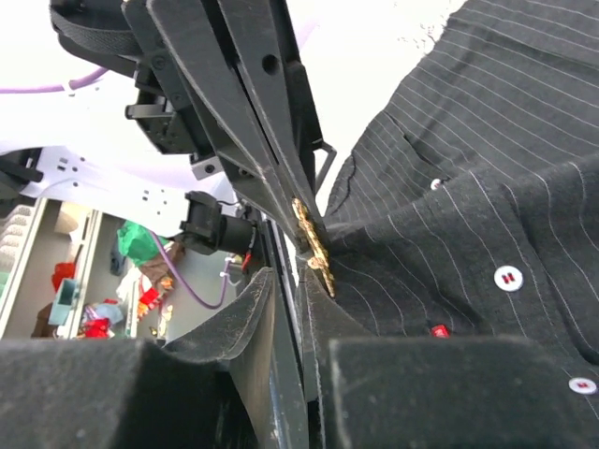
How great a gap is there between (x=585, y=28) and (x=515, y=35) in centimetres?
5.4

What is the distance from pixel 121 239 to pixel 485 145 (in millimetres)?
871

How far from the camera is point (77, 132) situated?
35.0 centimetres

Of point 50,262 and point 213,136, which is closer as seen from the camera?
point 213,136

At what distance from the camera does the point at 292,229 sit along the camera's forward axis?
0.15 meters

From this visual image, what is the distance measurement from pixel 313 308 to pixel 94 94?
30.5 cm

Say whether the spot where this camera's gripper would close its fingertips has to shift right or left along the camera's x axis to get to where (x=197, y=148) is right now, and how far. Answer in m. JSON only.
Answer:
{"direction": "left", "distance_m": 0.052}

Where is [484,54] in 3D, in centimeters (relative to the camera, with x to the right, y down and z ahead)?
(16.6, -15.6, 33.0)

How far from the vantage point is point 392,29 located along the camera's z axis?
457 mm

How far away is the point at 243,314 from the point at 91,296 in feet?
8.26

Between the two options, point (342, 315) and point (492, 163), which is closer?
point (342, 315)

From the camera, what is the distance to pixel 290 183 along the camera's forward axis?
14.9cm

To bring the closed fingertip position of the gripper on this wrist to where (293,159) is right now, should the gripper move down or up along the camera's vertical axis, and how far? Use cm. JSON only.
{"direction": "up", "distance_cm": 4.7}

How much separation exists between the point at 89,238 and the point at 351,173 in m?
2.48

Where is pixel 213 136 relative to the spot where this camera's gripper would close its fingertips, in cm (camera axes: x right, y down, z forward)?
(-3.8, -6.5, 3.5)

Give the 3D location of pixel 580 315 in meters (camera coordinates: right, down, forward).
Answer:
(0.165, 0.053, 0.215)

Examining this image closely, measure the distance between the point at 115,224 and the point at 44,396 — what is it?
3042 mm

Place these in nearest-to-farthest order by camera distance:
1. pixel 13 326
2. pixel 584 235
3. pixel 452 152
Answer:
pixel 584 235
pixel 452 152
pixel 13 326

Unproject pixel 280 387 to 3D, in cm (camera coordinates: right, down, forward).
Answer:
(-2.9, 21.3, 48.3)

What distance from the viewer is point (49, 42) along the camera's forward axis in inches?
22.87

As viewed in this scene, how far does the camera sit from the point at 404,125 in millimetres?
395

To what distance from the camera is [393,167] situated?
1.296 ft

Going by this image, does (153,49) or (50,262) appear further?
(50,262)

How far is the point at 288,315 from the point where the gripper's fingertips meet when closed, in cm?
37.2

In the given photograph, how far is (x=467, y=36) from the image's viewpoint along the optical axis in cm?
34.8

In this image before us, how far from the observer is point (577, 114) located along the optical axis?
257mm

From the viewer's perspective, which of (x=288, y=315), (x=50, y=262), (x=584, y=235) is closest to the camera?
(x=584, y=235)
